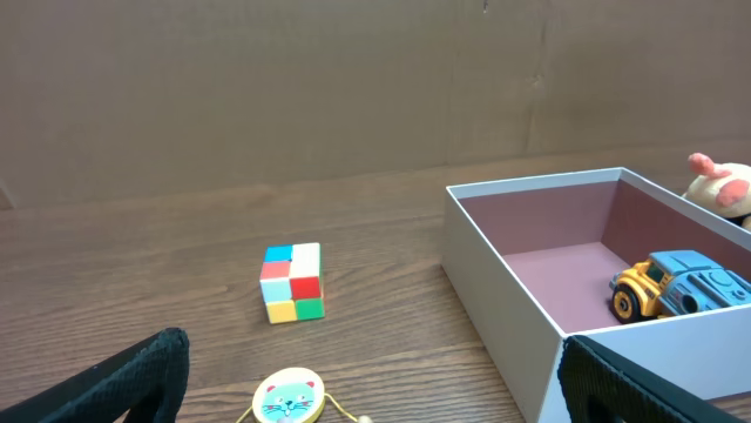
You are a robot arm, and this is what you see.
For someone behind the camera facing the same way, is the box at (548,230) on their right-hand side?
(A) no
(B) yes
B
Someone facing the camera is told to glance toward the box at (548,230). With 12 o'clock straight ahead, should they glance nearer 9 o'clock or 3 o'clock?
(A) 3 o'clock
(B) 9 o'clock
B
